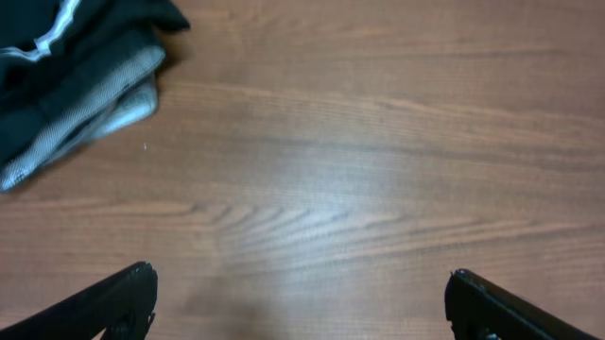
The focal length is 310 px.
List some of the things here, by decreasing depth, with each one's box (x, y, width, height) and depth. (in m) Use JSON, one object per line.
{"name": "dark folded cloth", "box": [0, 45, 164, 147], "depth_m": 0.350}
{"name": "dark folded cloth", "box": [0, 0, 189, 166], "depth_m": 0.286}

